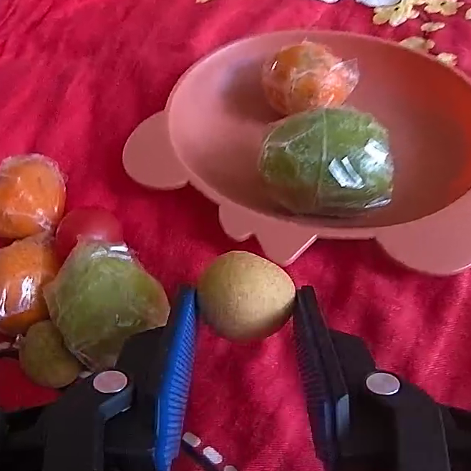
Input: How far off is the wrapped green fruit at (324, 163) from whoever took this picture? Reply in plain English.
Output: The camera is separated from the wrapped green fruit at (324, 163) by 16cm.
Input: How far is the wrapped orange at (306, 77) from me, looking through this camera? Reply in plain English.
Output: In camera coordinates, the wrapped orange at (306, 77) has a depth of 20cm.
